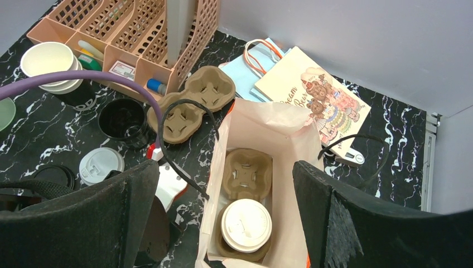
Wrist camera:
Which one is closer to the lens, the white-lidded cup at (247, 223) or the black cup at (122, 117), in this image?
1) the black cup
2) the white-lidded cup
2) the white-lidded cup
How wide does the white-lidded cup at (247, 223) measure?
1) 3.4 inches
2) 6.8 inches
1) 3.4 inches
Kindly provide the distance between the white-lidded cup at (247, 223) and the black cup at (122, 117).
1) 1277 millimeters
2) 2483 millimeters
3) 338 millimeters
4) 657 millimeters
3) 338 millimeters
